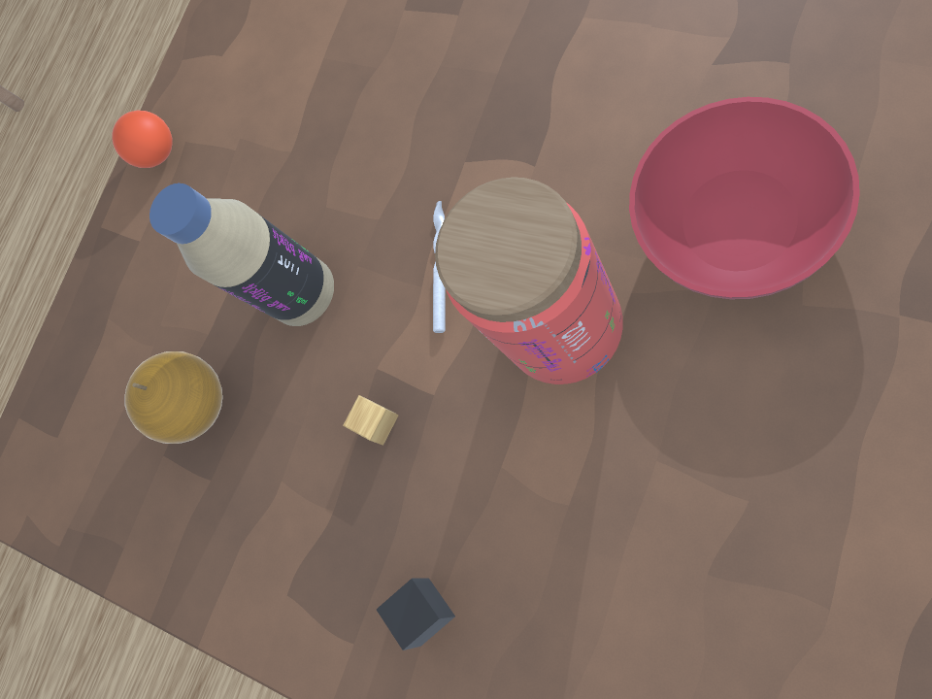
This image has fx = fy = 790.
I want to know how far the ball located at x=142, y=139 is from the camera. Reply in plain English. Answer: 588 mm.
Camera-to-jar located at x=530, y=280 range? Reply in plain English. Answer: I'd say 349 mm.
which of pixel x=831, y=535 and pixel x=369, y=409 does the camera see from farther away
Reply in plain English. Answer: The more distant is pixel x=369, y=409.
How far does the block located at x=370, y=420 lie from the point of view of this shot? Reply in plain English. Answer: Roughly 484 mm from the viewpoint.
